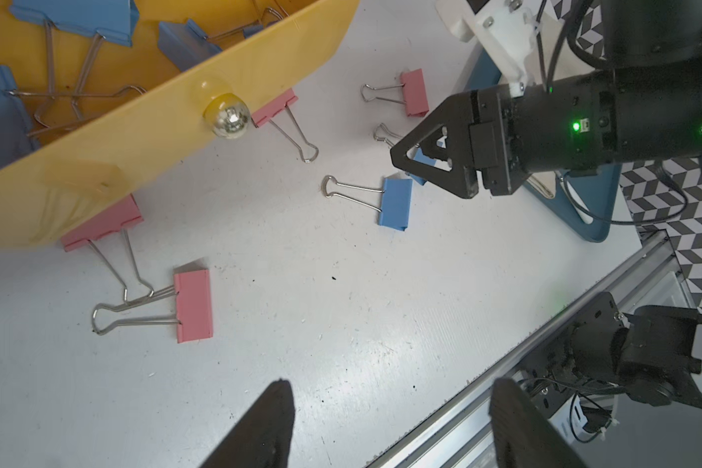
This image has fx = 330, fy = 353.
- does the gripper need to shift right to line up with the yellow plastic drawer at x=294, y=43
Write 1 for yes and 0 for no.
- 0
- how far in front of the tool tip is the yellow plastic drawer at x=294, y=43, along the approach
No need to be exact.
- approx. 0.14m
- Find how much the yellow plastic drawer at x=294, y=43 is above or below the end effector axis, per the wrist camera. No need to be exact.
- up: 0.08m
